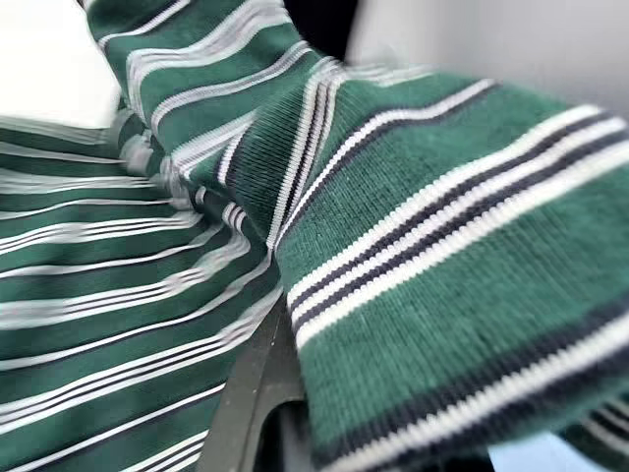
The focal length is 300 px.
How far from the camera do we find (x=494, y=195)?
58 millimetres

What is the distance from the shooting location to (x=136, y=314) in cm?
12.7

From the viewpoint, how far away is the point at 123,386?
0.11m

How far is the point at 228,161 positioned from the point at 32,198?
0.516 feet

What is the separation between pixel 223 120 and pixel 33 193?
14.7 centimetres

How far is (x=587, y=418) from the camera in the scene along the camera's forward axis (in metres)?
0.06

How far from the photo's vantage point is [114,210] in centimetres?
16.3

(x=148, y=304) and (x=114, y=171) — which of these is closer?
(x=148, y=304)

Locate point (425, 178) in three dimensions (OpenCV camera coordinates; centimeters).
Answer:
(2.0, -1.5, 5.9)

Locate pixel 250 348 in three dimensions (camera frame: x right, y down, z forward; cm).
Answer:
(-1.6, 2.1, 6.5)

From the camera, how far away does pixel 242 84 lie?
10.2 cm

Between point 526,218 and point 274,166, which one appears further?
point 274,166

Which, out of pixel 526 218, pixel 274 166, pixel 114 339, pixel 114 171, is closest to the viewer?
pixel 526 218

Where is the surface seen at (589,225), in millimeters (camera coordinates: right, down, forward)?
(48, -5, 53)

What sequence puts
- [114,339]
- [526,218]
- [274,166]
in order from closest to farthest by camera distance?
[526,218]
[274,166]
[114,339]

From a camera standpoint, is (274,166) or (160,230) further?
(160,230)

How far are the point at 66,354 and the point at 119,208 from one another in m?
0.08

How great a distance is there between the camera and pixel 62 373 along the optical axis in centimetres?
11.0

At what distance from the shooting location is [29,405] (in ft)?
0.34

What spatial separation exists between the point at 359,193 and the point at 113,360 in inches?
4.59

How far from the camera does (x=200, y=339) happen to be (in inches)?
4.88
